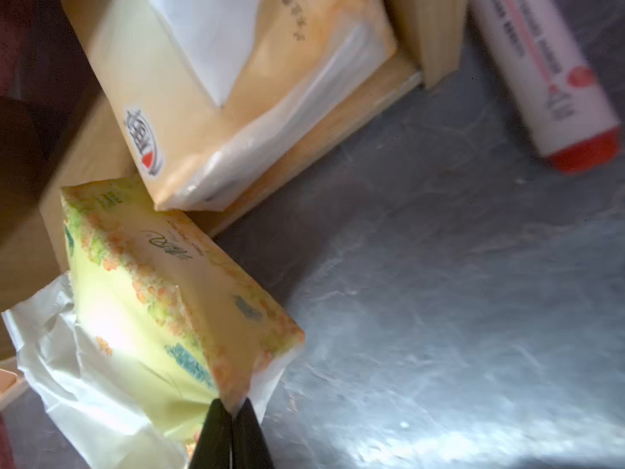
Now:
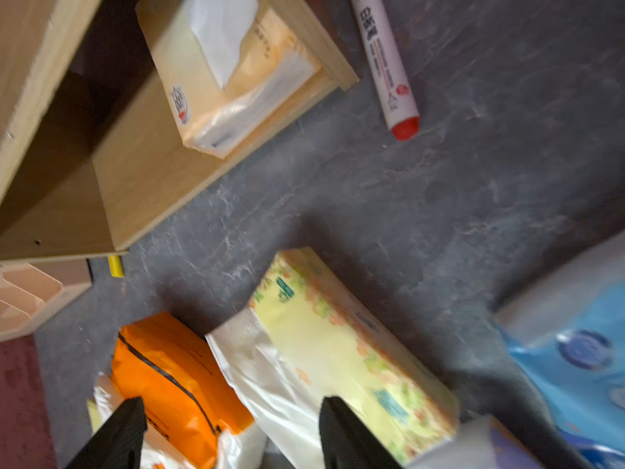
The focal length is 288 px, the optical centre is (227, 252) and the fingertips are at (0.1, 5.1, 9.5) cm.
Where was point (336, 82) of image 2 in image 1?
[421, 74]
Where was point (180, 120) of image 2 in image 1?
[145, 169]
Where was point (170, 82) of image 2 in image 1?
[122, 103]
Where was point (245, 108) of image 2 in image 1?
[265, 141]
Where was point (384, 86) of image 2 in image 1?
[534, 74]
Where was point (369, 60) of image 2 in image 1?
[489, 27]
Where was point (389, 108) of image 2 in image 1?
[551, 115]
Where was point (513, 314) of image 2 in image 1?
out of view
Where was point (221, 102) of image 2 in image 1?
[219, 132]
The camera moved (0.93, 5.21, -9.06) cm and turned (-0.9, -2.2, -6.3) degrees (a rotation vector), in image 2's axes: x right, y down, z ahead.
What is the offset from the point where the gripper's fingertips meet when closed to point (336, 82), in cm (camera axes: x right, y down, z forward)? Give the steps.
In image 1: (421, 74)
Lens distortion: small
With the camera's turn undone = (421, 74) rotated by (0.9, 2.2, 6.3) degrees = (459, 86)
Shift in x = 459 - 336 = 123 px
Pixels from centre = 459 - 227 = 232 px
Depth = (focal length * move right - pixels from centre * move ahead) / shift = (288 * 0.93 - 232 * (-9.06)) / 123 = (267.84 - (-2101.92)) / 123 = 2369.76 / 123 = 19.3 cm
Right of the camera ~ 7.3 cm
Down from the camera ~ -10.6 cm
From the fingertips = (right, down, depth) - fingertips = (7.3, -10.6, 19.3) - (0.1, 5.1, 9.5) = (7.2, -15.7, 9.8) cm
Between the fingers? no
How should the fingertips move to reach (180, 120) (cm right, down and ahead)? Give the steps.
In image 1: (145, 169)
Lens distortion: small, but non-square pixels can throw off triangulation
Estimated depth ~ 20.5 cm
Right of the camera ~ -3.4 cm
Down from the camera ~ -8.7 cm
From the fingertips = (right, down, depth) - fingertips = (-3.4, -8.7, 20.5) - (0.1, 5.1, 9.5) = (-3.5, -13.8, 11.0) cm
Between the fingers? no
